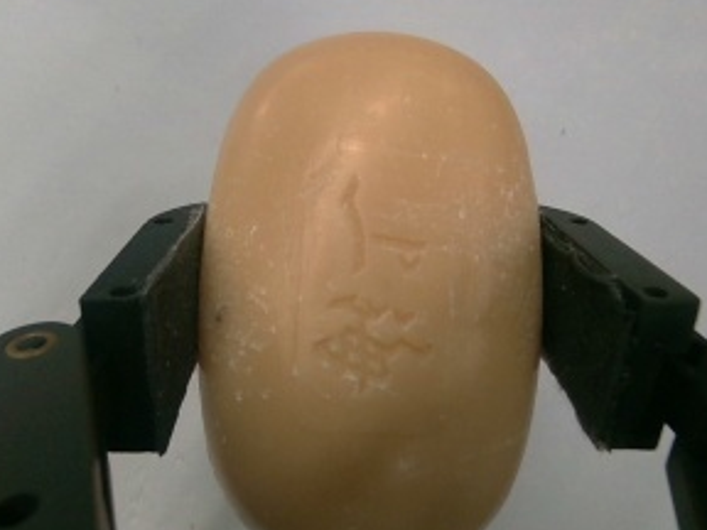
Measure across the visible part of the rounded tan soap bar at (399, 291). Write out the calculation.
True size ≈ 5.8 cm
Endpoints: (202, 291), (538, 291)
Apparent size = 538 - 202 = 336 px
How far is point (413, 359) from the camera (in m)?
0.081
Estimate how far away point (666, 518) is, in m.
0.150
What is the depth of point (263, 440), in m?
0.084
